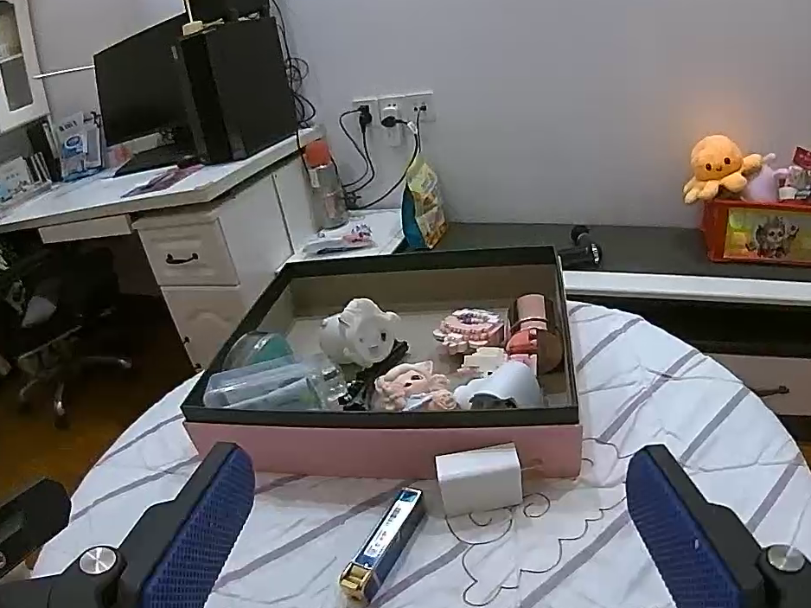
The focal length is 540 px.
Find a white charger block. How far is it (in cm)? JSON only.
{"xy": [477, 480], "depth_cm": 30.2}
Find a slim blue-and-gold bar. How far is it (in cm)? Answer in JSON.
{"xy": [386, 534], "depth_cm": 29.2}
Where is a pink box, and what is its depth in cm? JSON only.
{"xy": [378, 448], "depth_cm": 33.6}
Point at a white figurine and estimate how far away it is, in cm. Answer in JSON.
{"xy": [360, 331], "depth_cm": 41.9}
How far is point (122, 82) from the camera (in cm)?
146.0
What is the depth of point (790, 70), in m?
1.034
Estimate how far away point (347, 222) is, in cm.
154.3
